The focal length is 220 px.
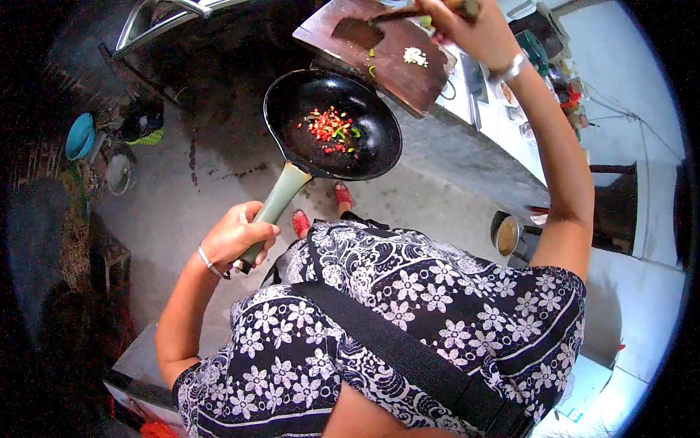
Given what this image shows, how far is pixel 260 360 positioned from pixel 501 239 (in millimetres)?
1926

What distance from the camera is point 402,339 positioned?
152 mm

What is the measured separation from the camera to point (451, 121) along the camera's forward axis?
618 millimetres

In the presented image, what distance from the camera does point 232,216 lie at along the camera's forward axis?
0.852 feet

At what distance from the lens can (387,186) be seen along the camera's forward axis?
1392 mm

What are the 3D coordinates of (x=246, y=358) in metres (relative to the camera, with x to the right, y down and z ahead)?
(-0.087, 0.120, 0.147)

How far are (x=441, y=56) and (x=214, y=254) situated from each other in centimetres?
73.8

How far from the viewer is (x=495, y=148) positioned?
662 mm

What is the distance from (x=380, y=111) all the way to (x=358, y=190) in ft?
2.77

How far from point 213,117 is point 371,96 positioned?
3.619 ft

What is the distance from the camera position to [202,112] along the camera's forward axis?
1.11 meters

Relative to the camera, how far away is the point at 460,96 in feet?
1.86

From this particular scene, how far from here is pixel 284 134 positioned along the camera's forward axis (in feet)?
1.63

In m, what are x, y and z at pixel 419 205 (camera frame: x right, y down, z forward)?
(0.480, -0.075, 1.467)

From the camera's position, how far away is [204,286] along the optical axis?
0.22 meters

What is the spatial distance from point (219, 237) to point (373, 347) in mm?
208

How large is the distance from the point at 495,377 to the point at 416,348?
0.242 ft

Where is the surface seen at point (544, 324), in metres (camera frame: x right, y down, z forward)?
(0.178, 0.098, 0.126)
